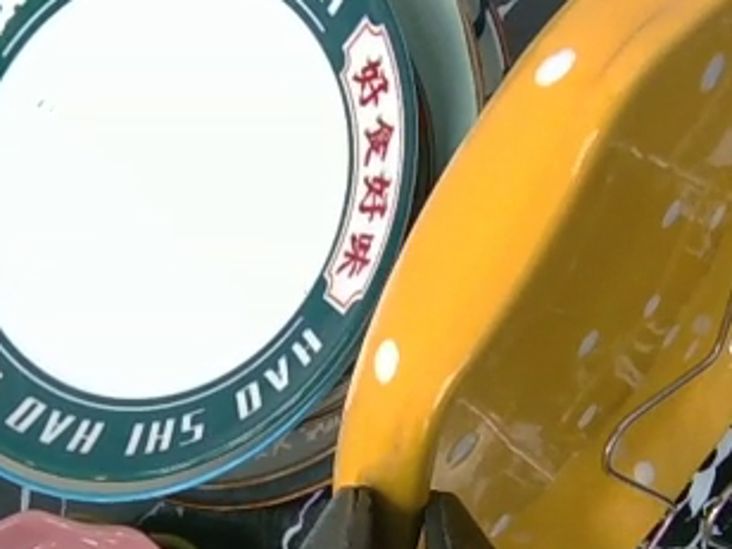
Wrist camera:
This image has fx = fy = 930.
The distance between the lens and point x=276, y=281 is 304mm.
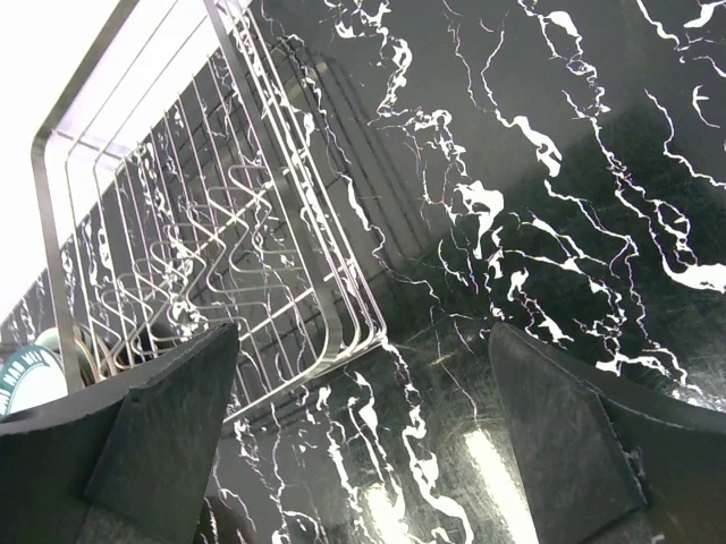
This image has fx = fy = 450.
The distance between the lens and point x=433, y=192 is 341mm.
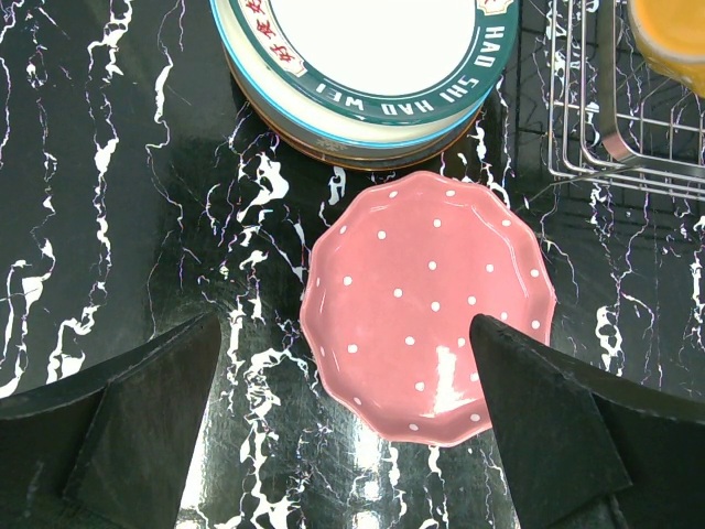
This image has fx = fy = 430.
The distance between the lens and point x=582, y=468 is 80mm.
